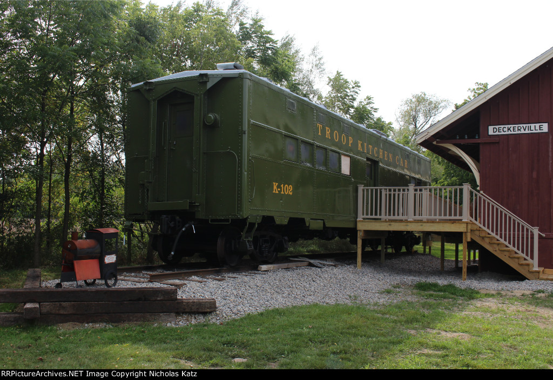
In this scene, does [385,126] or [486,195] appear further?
[385,126]

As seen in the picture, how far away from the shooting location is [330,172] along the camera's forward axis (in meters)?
12.5

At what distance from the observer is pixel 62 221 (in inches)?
551

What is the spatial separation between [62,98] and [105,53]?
57.9 inches

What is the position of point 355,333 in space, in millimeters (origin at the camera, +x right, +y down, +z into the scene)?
(859, 1571, 5285)

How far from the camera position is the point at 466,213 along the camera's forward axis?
35.9 feet

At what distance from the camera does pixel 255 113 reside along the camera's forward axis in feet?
31.3

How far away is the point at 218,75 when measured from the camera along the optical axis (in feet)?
30.8

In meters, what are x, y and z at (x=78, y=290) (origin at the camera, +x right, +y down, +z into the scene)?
(-2.21, 1.12, 5.40)

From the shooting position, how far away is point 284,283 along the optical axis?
27.8ft

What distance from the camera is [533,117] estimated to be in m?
11.8

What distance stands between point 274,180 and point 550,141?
6.80 m

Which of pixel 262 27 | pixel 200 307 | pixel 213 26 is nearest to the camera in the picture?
pixel 200 307

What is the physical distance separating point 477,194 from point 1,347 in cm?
1013

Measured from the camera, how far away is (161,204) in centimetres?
957

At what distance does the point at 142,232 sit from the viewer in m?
14.2

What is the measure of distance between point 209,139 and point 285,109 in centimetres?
205

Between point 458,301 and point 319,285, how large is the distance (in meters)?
2.32

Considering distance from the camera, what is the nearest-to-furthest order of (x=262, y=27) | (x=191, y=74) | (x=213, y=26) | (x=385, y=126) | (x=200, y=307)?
1. (x=200, y=307)
2. (x=191, y=74)
3. (x=213, y=26)
4. (x=262, y=27)
5. (x=385, y=126)

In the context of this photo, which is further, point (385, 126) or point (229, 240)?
point (385, 126)

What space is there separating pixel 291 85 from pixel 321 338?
22904 mm

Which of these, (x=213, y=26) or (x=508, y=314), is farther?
(x=213, y=26)

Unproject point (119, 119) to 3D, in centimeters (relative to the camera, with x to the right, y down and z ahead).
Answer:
(-422, -190, 1296)
